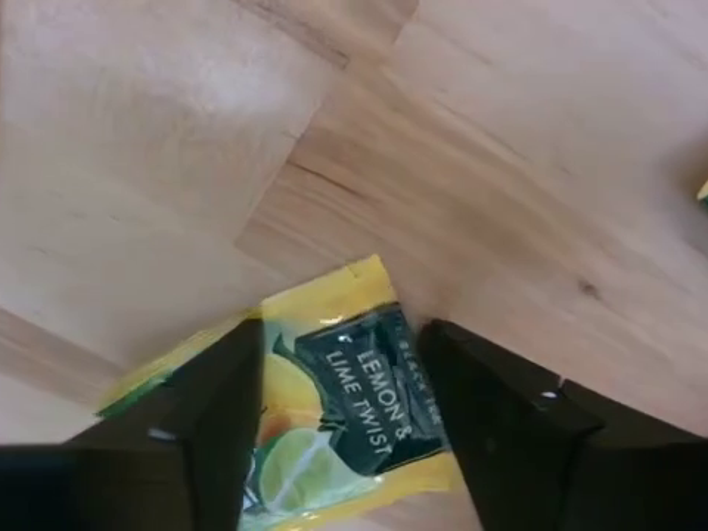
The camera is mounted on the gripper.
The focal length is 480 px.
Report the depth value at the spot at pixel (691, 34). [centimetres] 8.2 cm
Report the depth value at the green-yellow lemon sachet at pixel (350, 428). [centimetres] 11.4 cm
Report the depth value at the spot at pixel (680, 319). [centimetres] 10.6 cm
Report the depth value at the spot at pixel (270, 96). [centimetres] 8.2 cm
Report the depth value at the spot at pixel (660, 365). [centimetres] 11.3 cm
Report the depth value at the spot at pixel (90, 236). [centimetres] 9.2 cm
